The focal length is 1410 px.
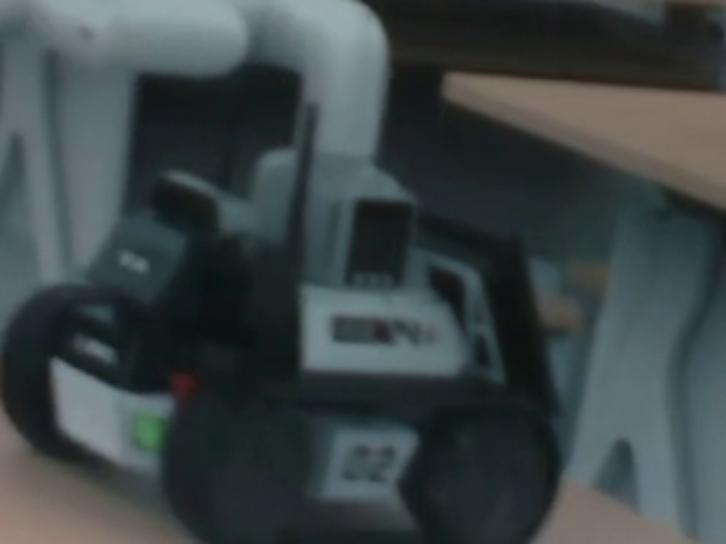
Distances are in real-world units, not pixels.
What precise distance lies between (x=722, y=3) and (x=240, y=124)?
5.2 cm

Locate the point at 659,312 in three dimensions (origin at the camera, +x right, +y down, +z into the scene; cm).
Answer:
(3.0, 0.4, 14.3)

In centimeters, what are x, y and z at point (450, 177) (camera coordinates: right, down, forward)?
(0.9, -1.0, 14.7)

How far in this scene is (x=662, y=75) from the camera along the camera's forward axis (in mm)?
141

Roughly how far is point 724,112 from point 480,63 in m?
0.025

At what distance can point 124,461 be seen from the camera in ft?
0.526

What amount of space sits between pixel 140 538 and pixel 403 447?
32 millimetres

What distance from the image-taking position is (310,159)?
15.1cm

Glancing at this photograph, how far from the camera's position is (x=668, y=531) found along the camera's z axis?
0.474ft

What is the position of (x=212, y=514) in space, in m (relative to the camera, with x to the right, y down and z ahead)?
(-0.016, 0.027, 0.155)

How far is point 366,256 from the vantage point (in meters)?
0.150

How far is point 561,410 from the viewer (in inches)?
5.76

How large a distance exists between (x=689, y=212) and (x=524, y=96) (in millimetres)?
21

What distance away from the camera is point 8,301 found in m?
0.160

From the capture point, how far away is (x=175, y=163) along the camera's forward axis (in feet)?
0.505

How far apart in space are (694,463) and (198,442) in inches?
2.10

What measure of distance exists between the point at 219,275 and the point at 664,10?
0.054 metres

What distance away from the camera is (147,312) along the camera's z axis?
155 millimetres
